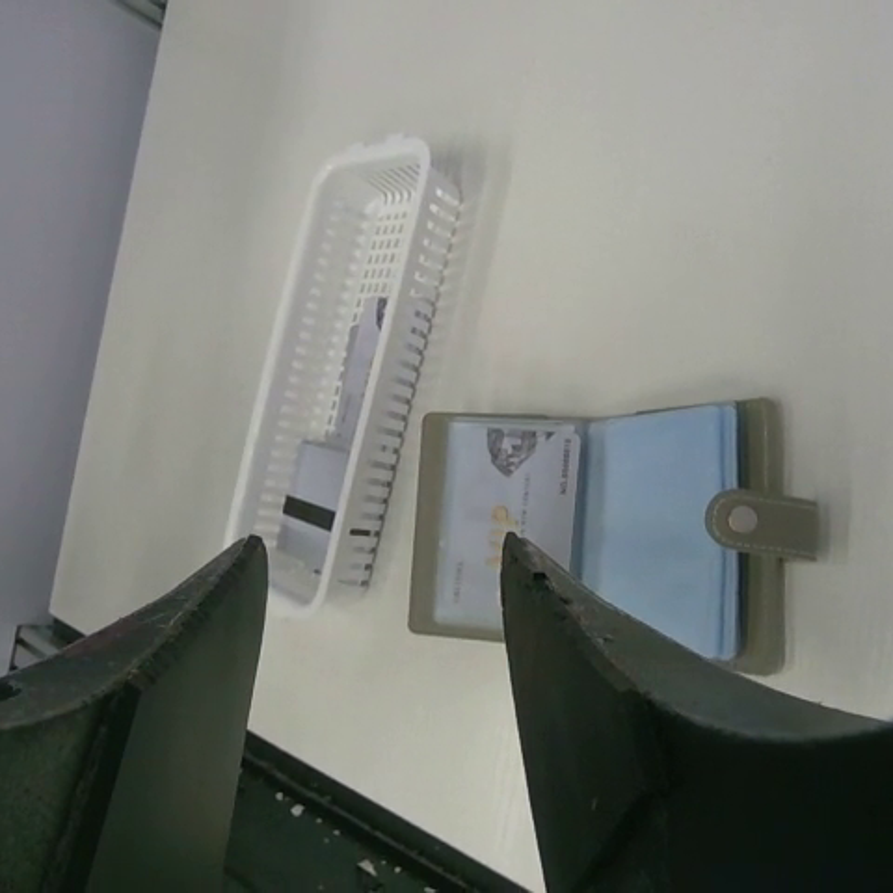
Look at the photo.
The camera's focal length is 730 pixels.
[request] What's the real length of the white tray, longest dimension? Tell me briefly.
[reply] The estimated length of the white tray is 0.272m.
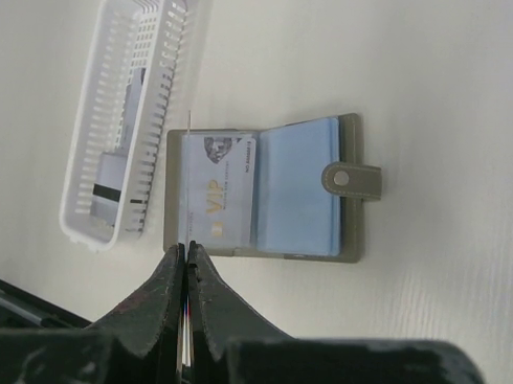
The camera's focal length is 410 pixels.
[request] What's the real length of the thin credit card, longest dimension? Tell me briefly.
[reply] The estimated length of the thin credit card is 0.093m.
